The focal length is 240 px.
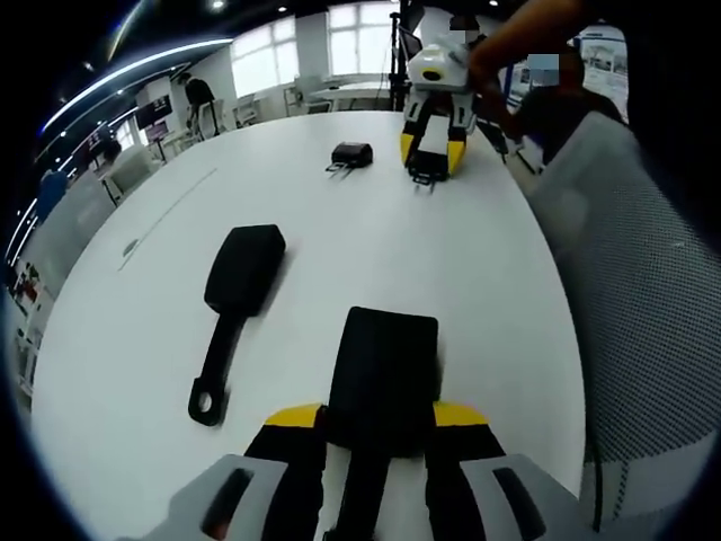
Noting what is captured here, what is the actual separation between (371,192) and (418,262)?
0.115 metres

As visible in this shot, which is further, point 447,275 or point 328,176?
point 328,176

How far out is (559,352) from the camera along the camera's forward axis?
5.04 inches

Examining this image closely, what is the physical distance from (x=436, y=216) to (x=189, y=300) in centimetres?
24.4

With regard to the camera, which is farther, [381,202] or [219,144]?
[219,144]

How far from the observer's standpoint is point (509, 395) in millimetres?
116

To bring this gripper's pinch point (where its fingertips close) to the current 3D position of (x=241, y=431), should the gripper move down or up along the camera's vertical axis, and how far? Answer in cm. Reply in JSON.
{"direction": "down", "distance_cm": 2.7}

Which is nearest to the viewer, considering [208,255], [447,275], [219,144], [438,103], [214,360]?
[214,360]

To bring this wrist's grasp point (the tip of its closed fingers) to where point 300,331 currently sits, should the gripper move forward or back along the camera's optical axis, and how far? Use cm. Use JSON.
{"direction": "forward", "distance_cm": 3.4}

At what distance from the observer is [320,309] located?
0.160 m

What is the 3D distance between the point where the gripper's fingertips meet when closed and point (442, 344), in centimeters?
5.3

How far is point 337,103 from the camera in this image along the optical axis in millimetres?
1552

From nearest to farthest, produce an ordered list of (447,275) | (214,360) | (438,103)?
(214,360), (447,275), (438,103)

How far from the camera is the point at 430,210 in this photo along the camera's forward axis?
0.226 m

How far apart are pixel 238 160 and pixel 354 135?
23.9cm

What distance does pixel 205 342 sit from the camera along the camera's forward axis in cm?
14.4

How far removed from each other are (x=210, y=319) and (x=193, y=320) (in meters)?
0.020

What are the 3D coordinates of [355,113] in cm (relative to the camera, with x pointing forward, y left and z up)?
(55.3, 4.8, 50.3)

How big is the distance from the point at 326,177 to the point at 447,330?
241mm

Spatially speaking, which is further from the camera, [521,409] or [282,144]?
[282,144]

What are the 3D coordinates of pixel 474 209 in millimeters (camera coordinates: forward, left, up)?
(228, -109, 84)

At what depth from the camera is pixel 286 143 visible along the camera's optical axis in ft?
1.309

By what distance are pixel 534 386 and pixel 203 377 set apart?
0.711 feet

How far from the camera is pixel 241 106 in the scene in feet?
7.807

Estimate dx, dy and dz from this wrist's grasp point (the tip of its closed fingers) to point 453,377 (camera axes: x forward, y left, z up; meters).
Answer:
(0.012, -0.044, 0.006)

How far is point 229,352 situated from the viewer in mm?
139

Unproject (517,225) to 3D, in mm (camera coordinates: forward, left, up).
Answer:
(212, -153, 65)
